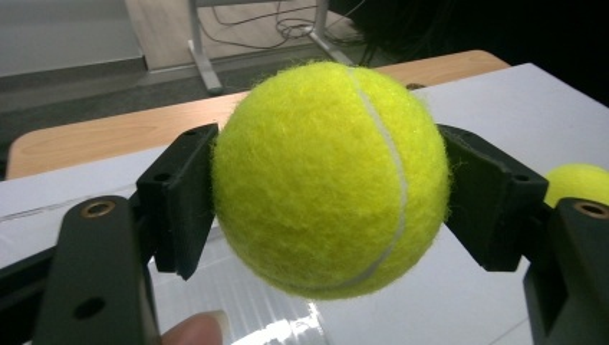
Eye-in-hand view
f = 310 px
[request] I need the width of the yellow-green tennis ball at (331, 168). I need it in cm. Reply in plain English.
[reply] Looks like 6.6cm.
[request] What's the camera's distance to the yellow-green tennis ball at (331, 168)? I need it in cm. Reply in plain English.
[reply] Roughly 7.4cm from the viewpoint.
